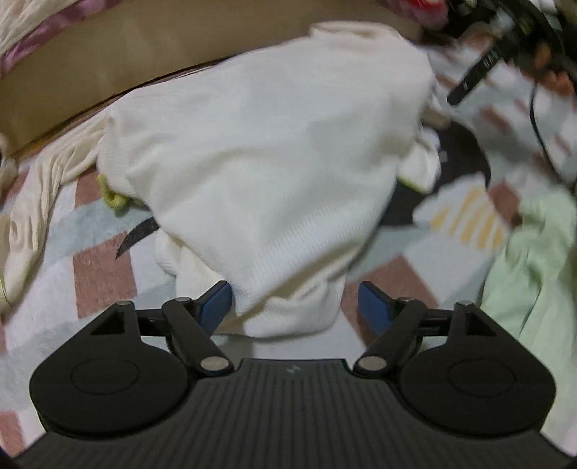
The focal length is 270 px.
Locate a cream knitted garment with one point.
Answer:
[260, 144]

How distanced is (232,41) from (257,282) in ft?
1.613

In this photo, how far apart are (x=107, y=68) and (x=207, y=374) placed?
548mm

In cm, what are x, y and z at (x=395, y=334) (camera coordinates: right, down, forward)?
(3.4, 3.1, 8.0)

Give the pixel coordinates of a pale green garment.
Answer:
(534, 260)

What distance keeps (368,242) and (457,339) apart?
0.468 ft

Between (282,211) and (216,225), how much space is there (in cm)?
4.4

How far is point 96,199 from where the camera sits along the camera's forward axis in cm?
24.4

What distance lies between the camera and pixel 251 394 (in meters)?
0.054

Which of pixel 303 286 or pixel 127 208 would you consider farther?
pixel 127 208

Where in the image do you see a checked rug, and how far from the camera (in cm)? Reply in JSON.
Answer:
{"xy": [105, 274], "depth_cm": 19.2}

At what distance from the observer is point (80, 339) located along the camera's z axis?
0.061 m

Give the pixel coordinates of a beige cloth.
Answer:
(32, 202)

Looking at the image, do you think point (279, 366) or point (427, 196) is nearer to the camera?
point (279, 366)

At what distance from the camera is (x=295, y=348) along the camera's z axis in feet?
0.546

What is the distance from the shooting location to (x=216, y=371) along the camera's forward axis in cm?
6.2

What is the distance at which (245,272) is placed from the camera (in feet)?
0.520

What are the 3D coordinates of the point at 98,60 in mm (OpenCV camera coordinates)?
(-351, -328, 307)

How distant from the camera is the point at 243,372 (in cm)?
6.2

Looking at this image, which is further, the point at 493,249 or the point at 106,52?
the point at 106,52

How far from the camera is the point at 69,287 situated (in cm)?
18.4
